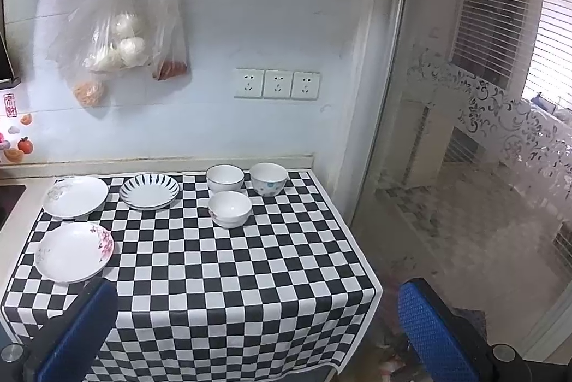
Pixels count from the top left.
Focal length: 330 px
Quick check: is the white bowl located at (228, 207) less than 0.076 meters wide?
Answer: No.
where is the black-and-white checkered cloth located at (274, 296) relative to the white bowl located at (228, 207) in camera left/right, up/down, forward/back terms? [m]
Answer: 0.127 meters to the right; 0.192 meters down; 0.244 meters back.
